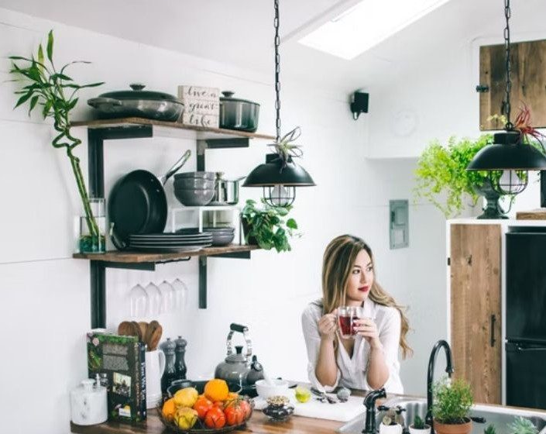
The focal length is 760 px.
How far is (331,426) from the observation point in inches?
112

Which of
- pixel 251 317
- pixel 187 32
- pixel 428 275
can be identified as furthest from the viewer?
pixel 428 275

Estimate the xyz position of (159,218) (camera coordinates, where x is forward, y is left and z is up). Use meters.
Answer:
(3.31, 0.50, -0.01)

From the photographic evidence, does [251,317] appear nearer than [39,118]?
No

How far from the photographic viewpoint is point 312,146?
179 inches

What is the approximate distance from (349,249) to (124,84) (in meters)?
1.22

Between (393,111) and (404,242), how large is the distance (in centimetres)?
115

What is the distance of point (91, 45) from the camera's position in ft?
10.0

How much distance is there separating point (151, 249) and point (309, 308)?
905 mm

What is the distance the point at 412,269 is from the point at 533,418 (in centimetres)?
294

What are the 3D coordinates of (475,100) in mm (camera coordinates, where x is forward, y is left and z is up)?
(4701, -1266, 728)

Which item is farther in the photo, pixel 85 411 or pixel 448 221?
pixel 448 221

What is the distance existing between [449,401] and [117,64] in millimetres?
1882

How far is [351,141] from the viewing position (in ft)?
16.3

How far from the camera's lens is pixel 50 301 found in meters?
2.87

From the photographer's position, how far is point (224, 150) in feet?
12.5

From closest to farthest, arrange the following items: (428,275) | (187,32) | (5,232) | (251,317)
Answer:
(5,232) < (187,32) < (251,317) < (428,275)

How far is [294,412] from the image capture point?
3.01m

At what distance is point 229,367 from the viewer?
3.30 m

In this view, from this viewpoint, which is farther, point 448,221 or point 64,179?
point 448,221

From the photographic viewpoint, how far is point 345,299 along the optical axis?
3460 millimetres

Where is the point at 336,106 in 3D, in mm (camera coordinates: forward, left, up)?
(4772, -401, 696)

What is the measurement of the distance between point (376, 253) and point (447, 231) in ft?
3.21
